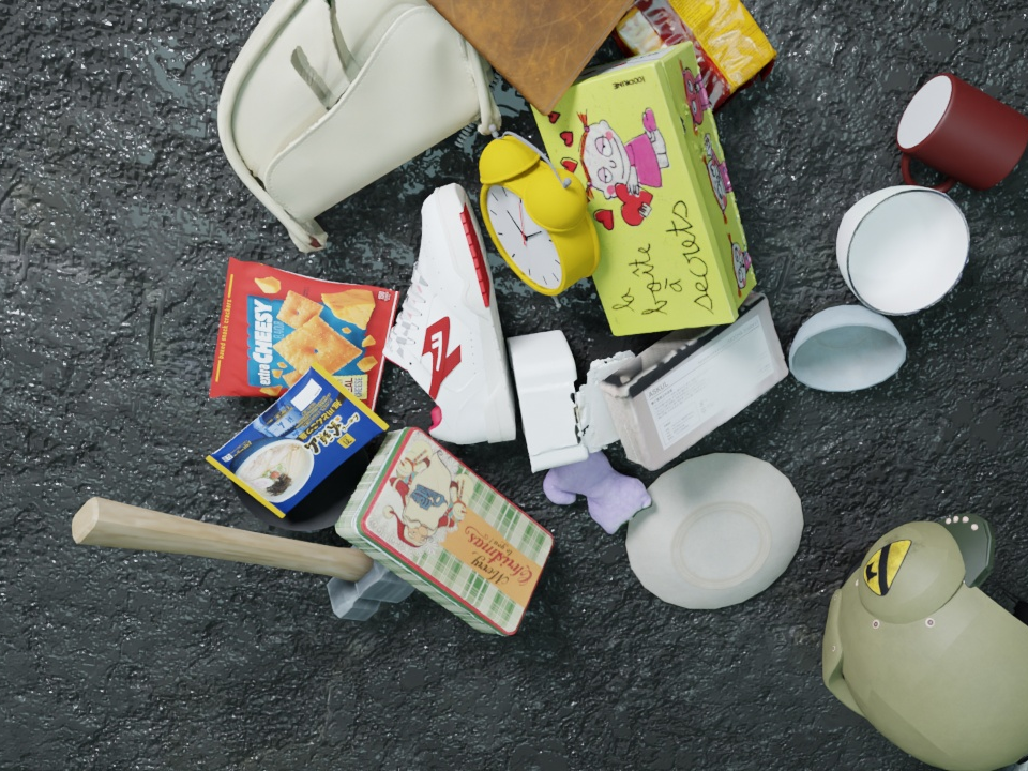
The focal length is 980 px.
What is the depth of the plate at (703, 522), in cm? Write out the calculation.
Opposite edges: (627, 531), (802, 531)
True size: about 18.2 cm
Apparent size = 802 - 627 = 175 px
Distance from the camera = focal length * true size / apparent size = 980 * 18.2 / 175 = 101.9 cm
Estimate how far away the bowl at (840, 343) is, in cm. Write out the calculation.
Opposite edges: (788, 350), (907, 350)
True size: about 11.2 cm
Apparent size = 907 - 788 = 119 px
Distance from the camera = focal length * true size / apparent size = 980 * 11.2 / 119 = 92.2 cm
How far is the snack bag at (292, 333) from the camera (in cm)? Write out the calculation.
Opposite edges: (218, 328), (383, 355)
True size: about 14.9 cm
Apparent size = sqrt((383 - 218)^2 + (355 - 328)^2) = 167 px
Distance from the camera = focal length * true size / apparent size = 980 * 14.9 / 167 = 87.4 cm
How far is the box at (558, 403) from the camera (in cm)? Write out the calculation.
Opposite edges: (560, 330), (560, 466)
True size: about 12.4 cm
Apparent size = 466 - 330 = 136 px
Distance from the camera = focal length * true size / apparent size = 980 * 12.4 / 136 = 89.4 cm
